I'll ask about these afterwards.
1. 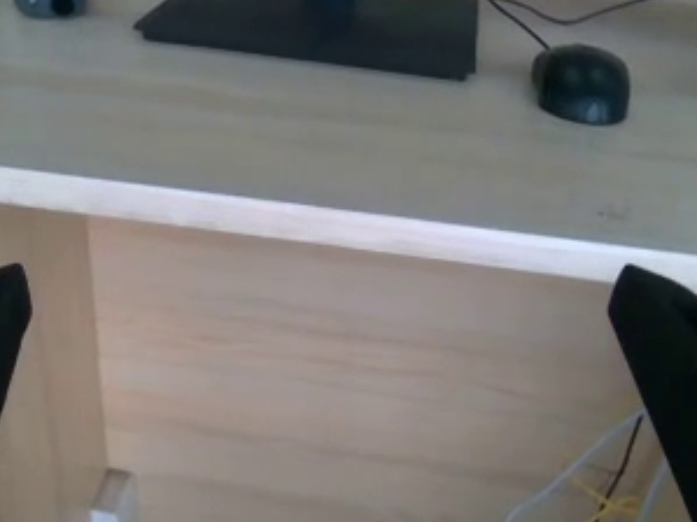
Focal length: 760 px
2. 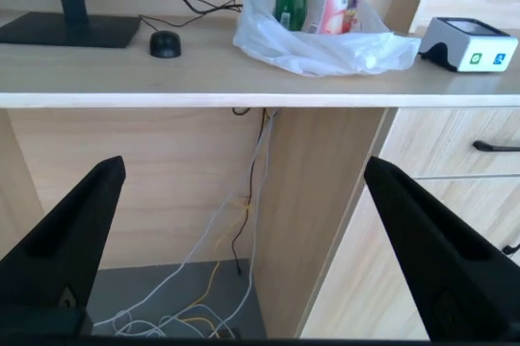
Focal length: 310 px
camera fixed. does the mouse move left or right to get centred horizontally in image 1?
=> Left
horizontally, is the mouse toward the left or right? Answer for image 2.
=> Left
